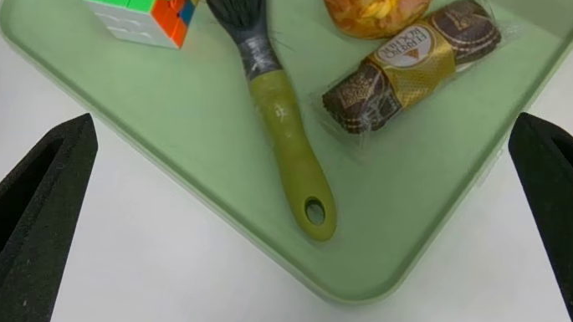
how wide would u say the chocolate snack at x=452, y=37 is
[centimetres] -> Around 4.1 centimetres
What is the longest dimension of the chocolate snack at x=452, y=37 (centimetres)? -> Around 11.5 centimetres
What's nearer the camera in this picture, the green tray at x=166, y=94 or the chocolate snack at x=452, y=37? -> The chocolate snack
